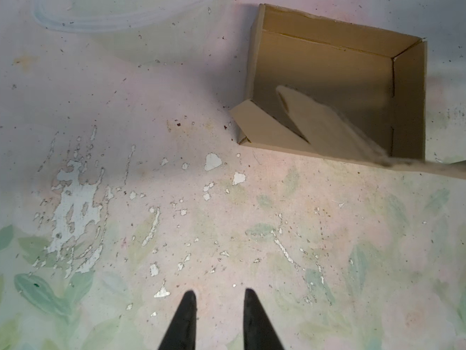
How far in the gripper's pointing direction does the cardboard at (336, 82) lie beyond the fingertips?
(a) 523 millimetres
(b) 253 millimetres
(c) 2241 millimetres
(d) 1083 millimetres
b

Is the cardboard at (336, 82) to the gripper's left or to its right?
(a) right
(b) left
a

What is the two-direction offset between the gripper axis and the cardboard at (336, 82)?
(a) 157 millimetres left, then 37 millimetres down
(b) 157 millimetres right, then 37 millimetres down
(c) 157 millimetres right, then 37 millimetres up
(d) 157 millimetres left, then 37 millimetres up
c

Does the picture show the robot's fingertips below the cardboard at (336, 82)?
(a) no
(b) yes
b

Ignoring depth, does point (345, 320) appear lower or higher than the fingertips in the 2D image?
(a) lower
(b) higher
a

